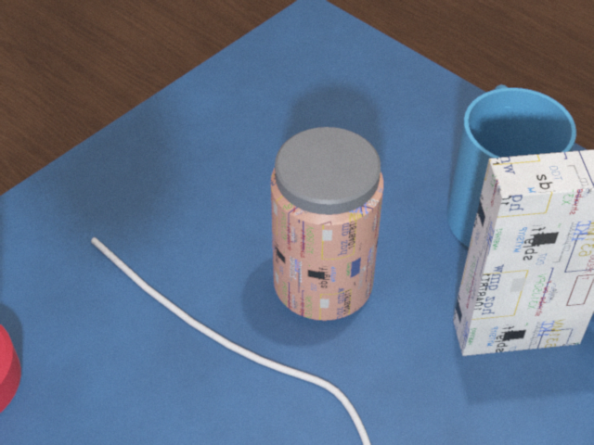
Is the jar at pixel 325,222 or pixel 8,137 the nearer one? the jar at pixel 325,222
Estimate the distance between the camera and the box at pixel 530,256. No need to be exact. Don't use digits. six hundred thirty-three millimetres
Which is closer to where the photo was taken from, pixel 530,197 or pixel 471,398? pixel 530,197
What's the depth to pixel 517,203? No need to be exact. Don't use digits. five hundred eighty-eight millimetres
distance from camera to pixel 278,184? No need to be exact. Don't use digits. six hundred fifty-three millimetres
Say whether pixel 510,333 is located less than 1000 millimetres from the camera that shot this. yes
